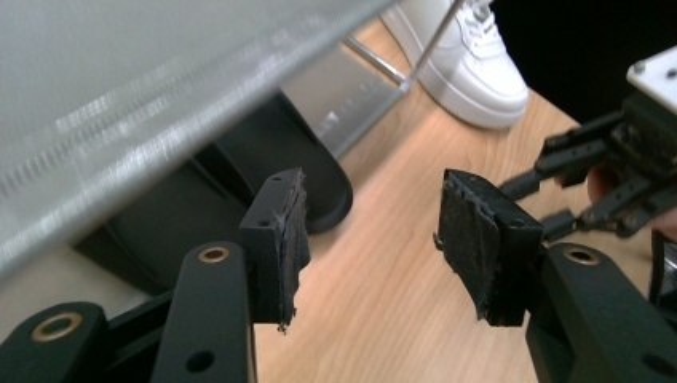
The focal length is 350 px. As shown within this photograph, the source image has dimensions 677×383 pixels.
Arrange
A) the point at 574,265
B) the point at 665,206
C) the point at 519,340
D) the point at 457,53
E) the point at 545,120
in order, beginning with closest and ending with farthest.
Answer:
the point at 574,265 < the point at 665,206 < the point at 519,340 < the point at 457,53 < the point at 545,120

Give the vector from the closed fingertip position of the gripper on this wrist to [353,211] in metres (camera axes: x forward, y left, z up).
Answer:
(0.232, -0.005, -0.018)

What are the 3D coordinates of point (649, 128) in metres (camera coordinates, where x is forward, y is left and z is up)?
(0.216, -0.195, 0.040)

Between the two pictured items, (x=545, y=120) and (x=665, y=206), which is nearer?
(x=665, y=206)

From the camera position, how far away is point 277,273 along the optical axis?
0.253ft

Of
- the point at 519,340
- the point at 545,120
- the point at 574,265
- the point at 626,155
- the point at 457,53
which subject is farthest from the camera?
the point at 545,120

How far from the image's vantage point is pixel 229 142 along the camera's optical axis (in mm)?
300

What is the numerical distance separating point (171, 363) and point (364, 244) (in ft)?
0.948

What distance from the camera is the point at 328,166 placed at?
31.4 centimetres

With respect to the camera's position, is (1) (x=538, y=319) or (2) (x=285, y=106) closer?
(1) (x=538, y=319)

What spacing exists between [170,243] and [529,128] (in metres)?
0.465

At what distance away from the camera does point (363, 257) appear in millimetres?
323

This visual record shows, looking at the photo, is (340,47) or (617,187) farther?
(340,47)

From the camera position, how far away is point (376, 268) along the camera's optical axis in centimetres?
32.2

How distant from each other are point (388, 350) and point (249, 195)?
0.174 meters

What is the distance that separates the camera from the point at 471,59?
413 millimetres

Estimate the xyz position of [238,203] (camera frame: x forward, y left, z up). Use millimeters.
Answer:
(278, 80, -9)

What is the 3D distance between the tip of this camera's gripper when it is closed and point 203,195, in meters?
0.198

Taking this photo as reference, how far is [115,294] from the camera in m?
0.253

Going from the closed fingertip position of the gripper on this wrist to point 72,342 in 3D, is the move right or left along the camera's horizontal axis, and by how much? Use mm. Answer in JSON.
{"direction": "left", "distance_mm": 49}

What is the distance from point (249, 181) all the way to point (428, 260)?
0.612 ft

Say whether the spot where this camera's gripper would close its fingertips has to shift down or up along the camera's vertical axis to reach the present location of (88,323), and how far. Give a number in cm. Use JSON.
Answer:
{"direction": "down", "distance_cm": 1.9}

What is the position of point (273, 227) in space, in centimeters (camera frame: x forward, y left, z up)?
(7.4, 1.4, -0.8)

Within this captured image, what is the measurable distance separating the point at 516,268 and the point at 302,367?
0.237 m

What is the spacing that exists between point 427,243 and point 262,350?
183 millimetres

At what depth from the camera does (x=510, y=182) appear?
28.0cm

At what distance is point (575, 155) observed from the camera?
0.259 meters
